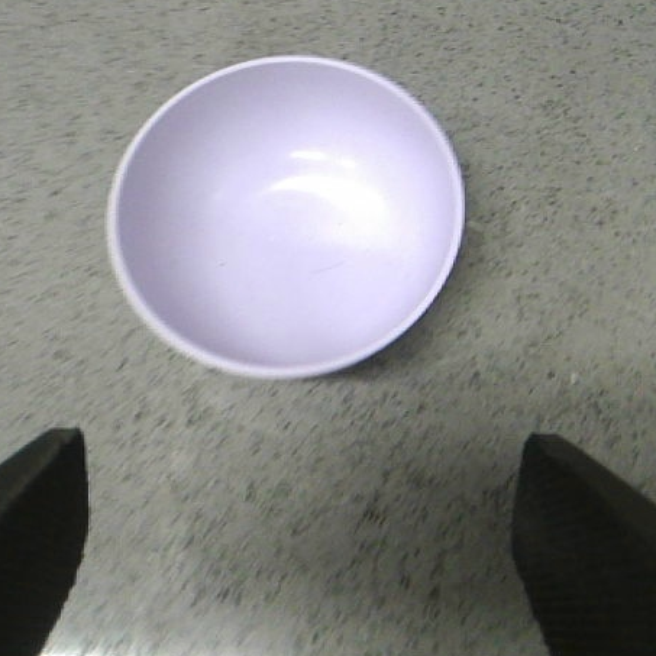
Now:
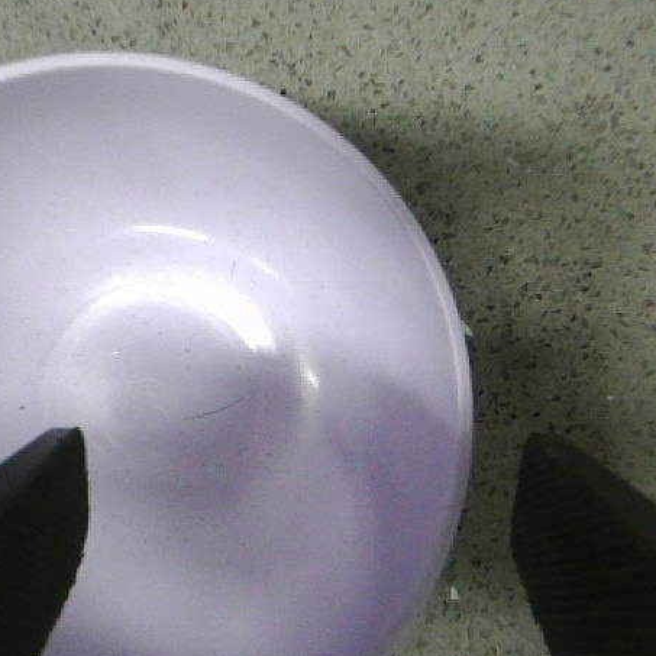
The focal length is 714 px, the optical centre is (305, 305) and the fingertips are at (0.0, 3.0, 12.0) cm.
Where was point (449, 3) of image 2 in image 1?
[462, 57]
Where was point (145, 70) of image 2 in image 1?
[311, 63]
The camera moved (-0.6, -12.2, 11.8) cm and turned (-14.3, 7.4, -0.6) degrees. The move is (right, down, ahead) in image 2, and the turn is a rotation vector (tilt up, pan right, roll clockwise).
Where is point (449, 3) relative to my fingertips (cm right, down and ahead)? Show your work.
Match in image 1: (462, 57)
Lens distortion: small
With the camera's turn undone = (462, 57) rotated by (14.3, -7.4, 0.6) degrees = (385, -157)
Disparity in y = -157 - 3 = -160 px
Pixels from centre = -157 - 305 = -462 px
Depth = (focal length · move down - pixels from centre · move ahead) / disparity = (714 · (-12.2) - (-462) · 11.8) / (-160) = (-8710.8 - (-5451.6)) / (-160) = -3259.2 / (-160) = 20.4 cm
Right of the camera = (x - centre x) · depth / focal length = (449 - 305) · 20.4 / 714 = 4.1 cm
Down from the camera = (y - centre y) · depth / focal length = (3 - 305) · 20.4 / 714 = -8.6 cm
Offset = (right, down, depth) - fingertips = (4.1, -8.6, 20.4) - (0.0, 3.0, 12.0) = (4.1, -11.6, 8.4) cm
Between the fingers? no
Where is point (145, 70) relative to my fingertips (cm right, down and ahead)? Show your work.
Match in image 1: (311, 63)
Lens distortion: small
With the camera's turn undone = (311, 63) rotated by (14.3, -7.4, 0.6) degrees = (217, -163)
Disparity in y = -163 - 70 = -233 px
Pixels from centre = -163 - 305 = -468 px
Depth = (focal length · move down - pixels from centre · move ahead) / disparity = (714 · (-12.2) - (-468) · 11.8) / (-233) = (-8710.8 - (-5522.4)) / (-233) = -3188.4 / (-233) = 13.7 cm
Right of the camera = (x - centre x) · depth / focal length = (145 - 305) · 13.7 / 714 = -3.1 cm
Down from the camera = (y - centre y) · depth / focal length = (70 - 305) · 13.7 / 714 = -4.5 cm
Offset = (right, down, depth) - fingertips = (-3.1, -4.5, 13.7) - (0.0, 3.0, 12.0) = (-3.1, -7.5, 1.7) cm
Between the fingers? no
